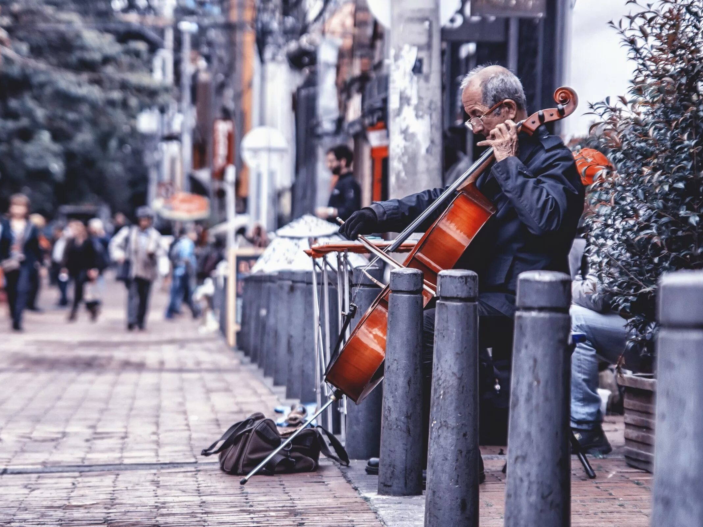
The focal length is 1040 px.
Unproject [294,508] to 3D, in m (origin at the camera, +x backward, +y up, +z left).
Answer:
(-4.57, -1.07, 0.25)

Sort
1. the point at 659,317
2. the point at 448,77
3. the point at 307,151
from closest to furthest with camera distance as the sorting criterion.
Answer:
the point at 659,317
the point at 448,77
the point at 307,151

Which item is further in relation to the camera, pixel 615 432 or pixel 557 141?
pixel 615 432

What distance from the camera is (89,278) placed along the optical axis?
19123mm

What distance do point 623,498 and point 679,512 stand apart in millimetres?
2435

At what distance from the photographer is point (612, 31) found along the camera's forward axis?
8.44 meters

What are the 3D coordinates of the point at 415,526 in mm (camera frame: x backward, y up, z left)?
(-4133, -1043, -254)

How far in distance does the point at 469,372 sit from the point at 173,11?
88.3 ft

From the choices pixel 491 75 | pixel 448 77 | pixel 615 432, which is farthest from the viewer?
pixel 448 77

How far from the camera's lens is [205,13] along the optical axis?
96.7 ft

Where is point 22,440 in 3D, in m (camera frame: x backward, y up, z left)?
(-6.44, -1.10, 2.04)

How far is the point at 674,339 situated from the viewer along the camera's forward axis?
96.7 inches

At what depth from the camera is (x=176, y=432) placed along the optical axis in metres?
6.77

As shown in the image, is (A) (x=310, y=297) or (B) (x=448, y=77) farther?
(B) (x=448, y=77)

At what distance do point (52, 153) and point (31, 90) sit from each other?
1627 mm

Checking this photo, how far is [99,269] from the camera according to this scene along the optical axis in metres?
19.5

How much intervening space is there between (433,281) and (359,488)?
1093mm

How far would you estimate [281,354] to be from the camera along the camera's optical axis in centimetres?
884

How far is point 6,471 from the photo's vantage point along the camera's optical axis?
215 inches

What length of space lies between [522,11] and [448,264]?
163 inches

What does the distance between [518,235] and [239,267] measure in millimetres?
9339

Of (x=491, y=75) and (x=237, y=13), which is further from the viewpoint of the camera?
(x=237, y=13)

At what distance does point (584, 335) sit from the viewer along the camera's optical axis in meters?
5.37
